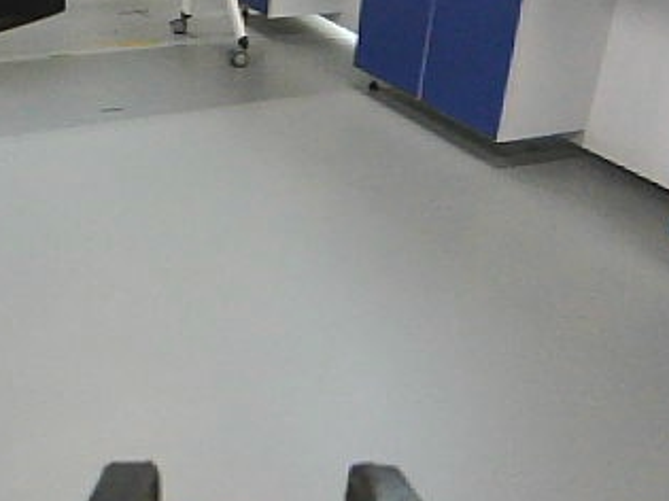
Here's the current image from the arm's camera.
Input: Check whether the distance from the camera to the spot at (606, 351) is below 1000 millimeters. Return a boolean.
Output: false
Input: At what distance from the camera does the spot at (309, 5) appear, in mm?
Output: 4193 millimeters.
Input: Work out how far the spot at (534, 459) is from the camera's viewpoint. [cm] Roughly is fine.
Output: It's roughly 186 centimeters from the lens.
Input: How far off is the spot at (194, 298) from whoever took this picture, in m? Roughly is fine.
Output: The depth is 2.26 meters.
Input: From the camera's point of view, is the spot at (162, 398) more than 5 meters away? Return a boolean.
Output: false
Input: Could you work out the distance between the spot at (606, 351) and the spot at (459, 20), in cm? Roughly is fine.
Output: They're about 128 centimeters apart.
